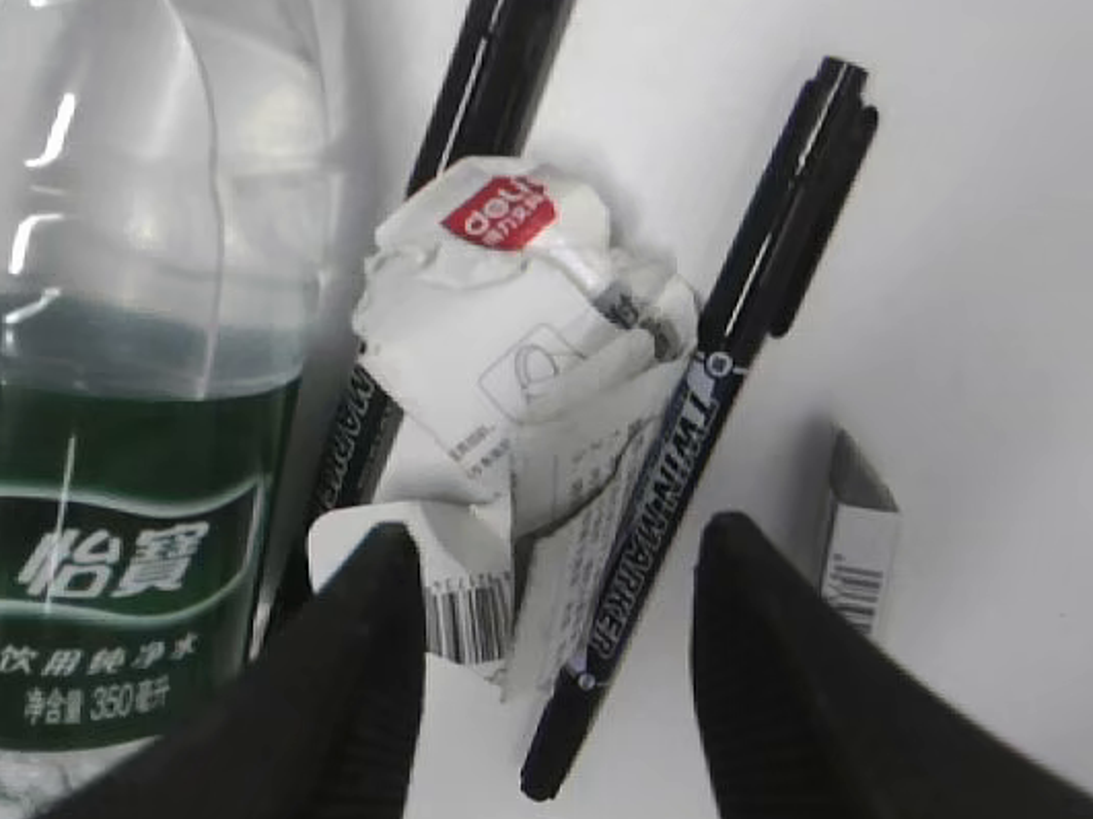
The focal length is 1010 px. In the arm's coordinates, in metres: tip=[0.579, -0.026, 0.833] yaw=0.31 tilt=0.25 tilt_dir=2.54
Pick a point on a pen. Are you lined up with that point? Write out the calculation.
Pen: pixel (723, 379)
Spot straight below the gripper: (581, 523)
Gap right in the image ≈ 0.021 m
Gap up in the image ≈ 0.016 m
Image right, in the arm's axes = (cos(yaw), sin(yaw)) = (cos(0.31), sin(0.31)) = (0.952, 0.305)
Image up, in the arm's axes = (-sin(yaw), cos(yaw)) = (-0.305, 0.952)
Move = gap right × image right + gap up × image up = 0.021 × (0.952, 0.305) + 0.016 × (-0.305, 0.952) = (0.015, 0.022) m
New position = tip + move = (0.579, -0.026) + (0.015, 0.022) = (0.594, -0.004) m
Length of the move = √(0.015² + 0.022²) = 0.027 m
Lined up (within 0.02 m)? 0.027 ≥ 0.02, so no
